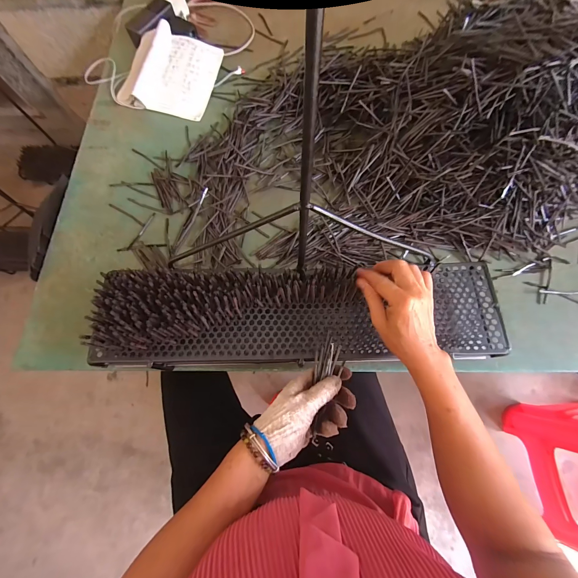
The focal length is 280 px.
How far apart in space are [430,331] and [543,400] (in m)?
1.086

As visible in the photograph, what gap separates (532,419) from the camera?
905mm

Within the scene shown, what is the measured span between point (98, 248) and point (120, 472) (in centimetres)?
87.3

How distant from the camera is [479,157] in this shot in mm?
497

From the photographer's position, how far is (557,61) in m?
0.445

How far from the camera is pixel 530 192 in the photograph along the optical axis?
1.638 ft

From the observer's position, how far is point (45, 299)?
50.7 centimetres

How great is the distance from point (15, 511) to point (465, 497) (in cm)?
144.9

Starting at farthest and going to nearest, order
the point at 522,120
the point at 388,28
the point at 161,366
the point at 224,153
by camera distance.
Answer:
the point at 388,28, the point at 224,153, the point at 522,120, the point at 161,366

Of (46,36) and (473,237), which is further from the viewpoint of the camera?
(46,36)

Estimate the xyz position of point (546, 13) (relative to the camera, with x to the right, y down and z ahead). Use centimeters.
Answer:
(43.3, -46.3, 46.5)

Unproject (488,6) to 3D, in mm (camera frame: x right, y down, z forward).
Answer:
(364, -515, 504)

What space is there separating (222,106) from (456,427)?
2.535 ft

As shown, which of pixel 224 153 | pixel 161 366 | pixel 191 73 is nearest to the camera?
pixel 161 366

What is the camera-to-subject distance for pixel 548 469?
2.710ft

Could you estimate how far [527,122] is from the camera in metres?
0.480

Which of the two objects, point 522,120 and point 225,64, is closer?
point 522,120

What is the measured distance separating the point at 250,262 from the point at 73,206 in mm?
406

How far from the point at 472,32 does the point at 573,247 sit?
1.425ft

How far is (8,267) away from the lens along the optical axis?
1202 mm

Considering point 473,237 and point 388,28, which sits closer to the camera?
point 473,237

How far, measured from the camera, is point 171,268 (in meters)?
0.440

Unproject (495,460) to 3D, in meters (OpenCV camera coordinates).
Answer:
(0.220, 0.182, 0.294)
